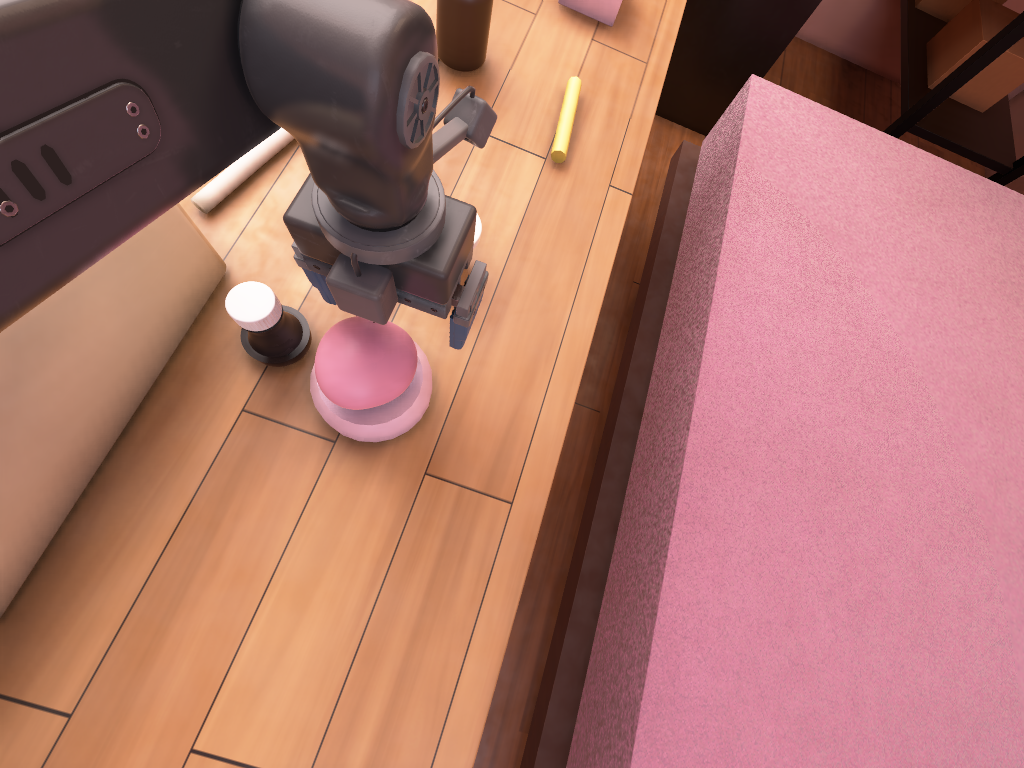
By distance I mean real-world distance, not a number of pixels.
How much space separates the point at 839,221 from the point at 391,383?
117.7 cm

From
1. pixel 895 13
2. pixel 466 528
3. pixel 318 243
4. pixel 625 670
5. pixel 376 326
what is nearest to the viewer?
pixel 318 243

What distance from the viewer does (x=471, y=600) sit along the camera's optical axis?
1.165 ft

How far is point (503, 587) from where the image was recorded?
0.362 meters

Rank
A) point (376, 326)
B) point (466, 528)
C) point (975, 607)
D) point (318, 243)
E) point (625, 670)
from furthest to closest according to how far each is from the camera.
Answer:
point (975, 607) → point (625, 670) → point (466, 528) → point (376, 326) → point (318, 243)

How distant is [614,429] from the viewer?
1062 mm

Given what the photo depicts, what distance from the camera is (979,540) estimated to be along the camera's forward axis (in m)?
0.841

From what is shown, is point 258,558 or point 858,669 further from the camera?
point 858,669

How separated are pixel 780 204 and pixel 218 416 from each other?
1.165 m

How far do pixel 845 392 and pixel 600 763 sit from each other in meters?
0.813

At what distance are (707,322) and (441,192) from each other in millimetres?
769

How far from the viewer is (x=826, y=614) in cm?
74.1

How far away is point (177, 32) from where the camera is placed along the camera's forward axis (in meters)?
0.135

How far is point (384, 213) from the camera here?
0.698ft

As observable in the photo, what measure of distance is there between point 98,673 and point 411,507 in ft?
0.751

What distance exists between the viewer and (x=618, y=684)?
72.4 centimetres

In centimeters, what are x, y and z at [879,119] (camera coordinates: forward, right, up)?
(184.3, 154.2, 111.0)

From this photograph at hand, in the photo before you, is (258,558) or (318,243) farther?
(258,558)

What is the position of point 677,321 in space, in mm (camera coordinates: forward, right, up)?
(1029, 388, 146)

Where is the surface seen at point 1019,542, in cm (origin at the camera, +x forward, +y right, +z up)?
(85.7, 99.1, -30.9)

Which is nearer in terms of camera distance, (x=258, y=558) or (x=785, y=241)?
(x=258, y=558)

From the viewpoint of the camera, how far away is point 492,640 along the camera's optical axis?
34.9 cm

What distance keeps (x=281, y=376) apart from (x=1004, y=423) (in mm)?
1378
